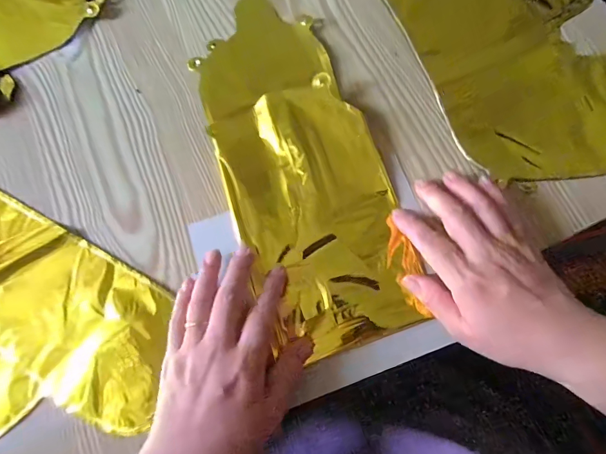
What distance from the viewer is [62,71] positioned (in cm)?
35.2

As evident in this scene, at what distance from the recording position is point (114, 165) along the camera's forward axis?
330mm

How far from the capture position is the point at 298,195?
31.3 centimetres

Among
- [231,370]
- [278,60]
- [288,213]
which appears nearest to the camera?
[231,370]

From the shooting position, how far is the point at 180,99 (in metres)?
0.34

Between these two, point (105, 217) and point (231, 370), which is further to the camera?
point (105, 217)

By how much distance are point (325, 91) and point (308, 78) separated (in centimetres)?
2.4

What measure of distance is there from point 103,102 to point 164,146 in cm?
7.6

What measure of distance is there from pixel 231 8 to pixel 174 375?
0.34 meters

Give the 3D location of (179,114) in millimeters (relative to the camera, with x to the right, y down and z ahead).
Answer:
(-115, -106, 339)

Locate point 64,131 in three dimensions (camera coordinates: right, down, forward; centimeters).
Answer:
(-22.1, -8.9, 33.9)

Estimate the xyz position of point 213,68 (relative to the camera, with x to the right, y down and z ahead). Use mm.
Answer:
(-86, -153, 349)

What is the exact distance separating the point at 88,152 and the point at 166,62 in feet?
0.37

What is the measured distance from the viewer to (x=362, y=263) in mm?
301

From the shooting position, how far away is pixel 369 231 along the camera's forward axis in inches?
11.94

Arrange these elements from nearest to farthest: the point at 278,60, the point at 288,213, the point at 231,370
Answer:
the point at 231,370, the point at 288,213, the point at 278,60

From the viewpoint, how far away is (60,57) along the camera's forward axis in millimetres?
354

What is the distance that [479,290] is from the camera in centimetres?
24.8

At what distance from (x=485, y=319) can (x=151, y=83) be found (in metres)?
0.35

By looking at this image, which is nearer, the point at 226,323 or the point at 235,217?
the point at 226,323

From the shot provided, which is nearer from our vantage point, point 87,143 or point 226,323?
point 226,323

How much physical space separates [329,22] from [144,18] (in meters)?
0.19

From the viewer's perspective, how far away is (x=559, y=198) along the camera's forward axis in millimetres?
306
